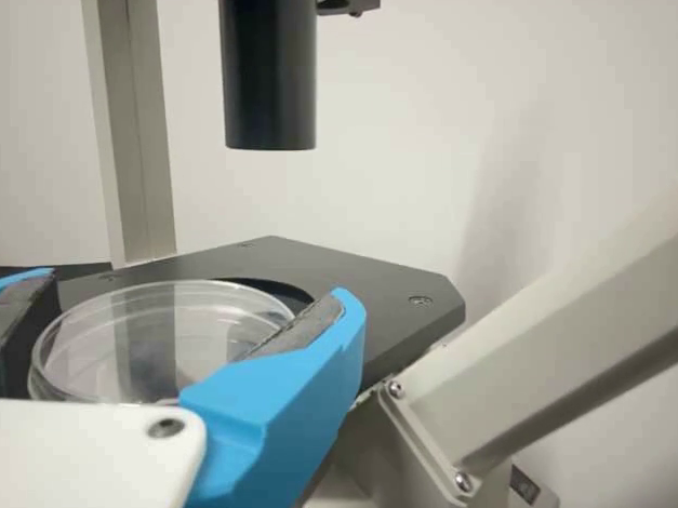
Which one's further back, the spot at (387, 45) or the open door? Open door not found
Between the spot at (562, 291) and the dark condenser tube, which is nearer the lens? spot at (562, 291)
